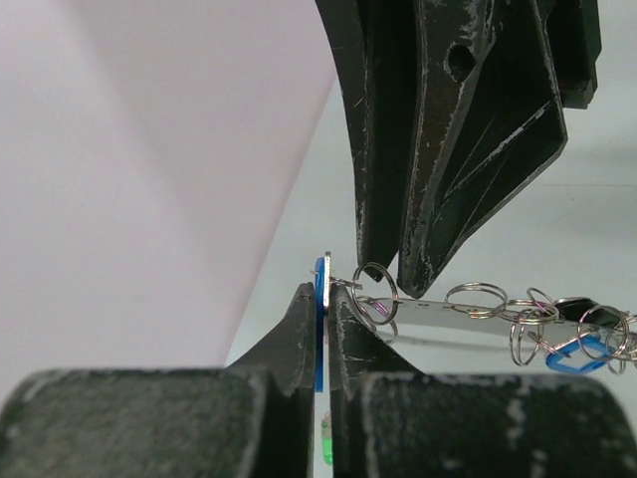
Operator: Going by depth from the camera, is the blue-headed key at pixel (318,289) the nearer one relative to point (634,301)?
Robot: yes
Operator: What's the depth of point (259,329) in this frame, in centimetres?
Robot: 70.6 centimetres
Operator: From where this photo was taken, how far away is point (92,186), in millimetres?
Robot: 609 millimetres
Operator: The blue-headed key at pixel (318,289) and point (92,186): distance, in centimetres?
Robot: 57.9 centimetres
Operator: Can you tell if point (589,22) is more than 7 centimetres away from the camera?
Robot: yes
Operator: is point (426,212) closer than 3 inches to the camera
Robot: no
